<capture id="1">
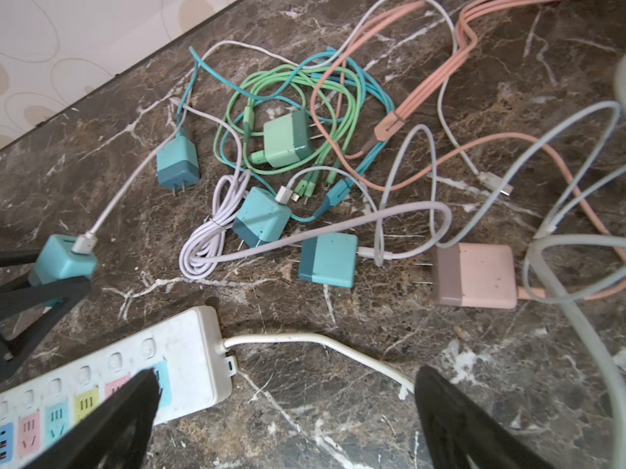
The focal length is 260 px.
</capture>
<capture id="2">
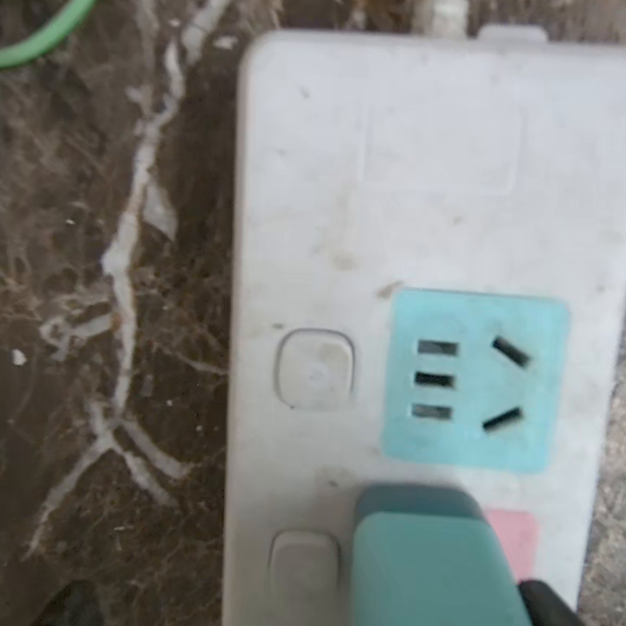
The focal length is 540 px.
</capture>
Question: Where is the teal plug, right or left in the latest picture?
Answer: right

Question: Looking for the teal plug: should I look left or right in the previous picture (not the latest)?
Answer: left

